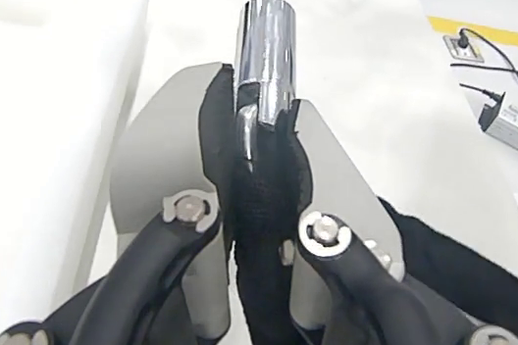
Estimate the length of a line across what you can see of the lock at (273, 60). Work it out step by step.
Real size ≈ 1.7 cm
Opposite edges: (235, 61), (295, 60)
Size in the image = √((295 − 235)² + (61 − 60)²) = 60 px
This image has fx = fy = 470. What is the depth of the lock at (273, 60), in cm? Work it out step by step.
Depth = focal length × real size / size in the image = 470 × 1.7 / 60 = 13.3 cm
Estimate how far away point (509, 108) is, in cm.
129.0
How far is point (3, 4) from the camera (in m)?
0.266
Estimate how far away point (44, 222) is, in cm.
17.2
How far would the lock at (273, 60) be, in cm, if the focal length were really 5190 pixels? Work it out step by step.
Depth = focal length × real size / size in the image = 5190 × 1.7 / 60 = 147.1 cm
